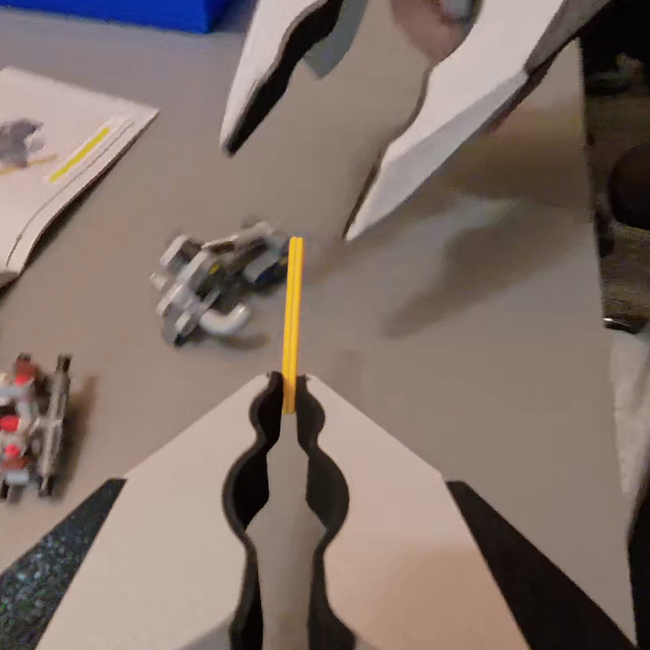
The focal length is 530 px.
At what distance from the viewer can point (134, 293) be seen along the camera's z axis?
0.248 metres

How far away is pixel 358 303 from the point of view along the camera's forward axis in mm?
254

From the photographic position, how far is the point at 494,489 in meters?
0.201

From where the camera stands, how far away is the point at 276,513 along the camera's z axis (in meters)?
0.187

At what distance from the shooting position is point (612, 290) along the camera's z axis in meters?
1.336

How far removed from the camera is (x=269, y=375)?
13.7 centimetres

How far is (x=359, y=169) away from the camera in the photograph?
0.314 m

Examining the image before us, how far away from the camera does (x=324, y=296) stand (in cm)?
25.6

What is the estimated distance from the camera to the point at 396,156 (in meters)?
0.172
